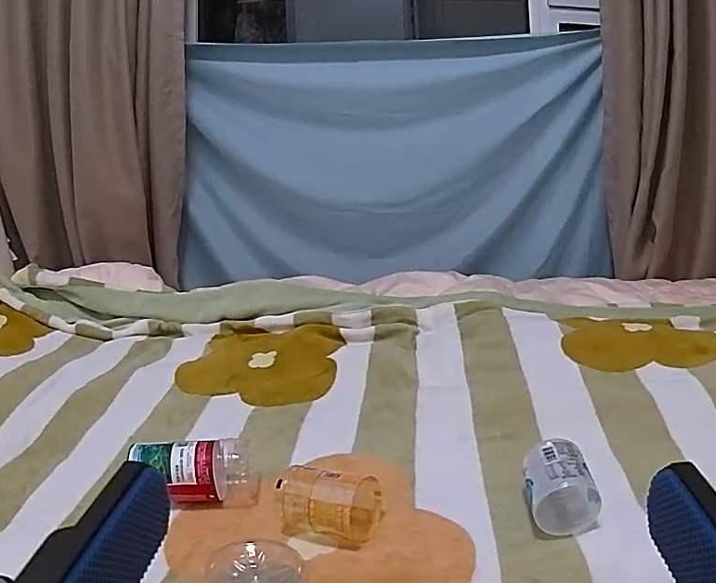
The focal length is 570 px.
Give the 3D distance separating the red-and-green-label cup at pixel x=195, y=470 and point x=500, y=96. 46.5 in
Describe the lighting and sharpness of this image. The scene is evenly lit and fairly clear, though fine details such as the label print look soft.
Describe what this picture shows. Several clear and orange-tinted plastic cups or containers lie on a striped, flower-patterned blanket between two blue-and-black gripper jaws, with a blue cloth and brown curtains hanging at a window behind.
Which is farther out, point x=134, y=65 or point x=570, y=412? point x=134, y=65
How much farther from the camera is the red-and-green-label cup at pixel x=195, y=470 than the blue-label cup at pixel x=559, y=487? 3.1 in
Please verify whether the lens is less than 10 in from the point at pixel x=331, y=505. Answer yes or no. no
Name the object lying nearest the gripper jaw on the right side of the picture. a clear plastic cup or container
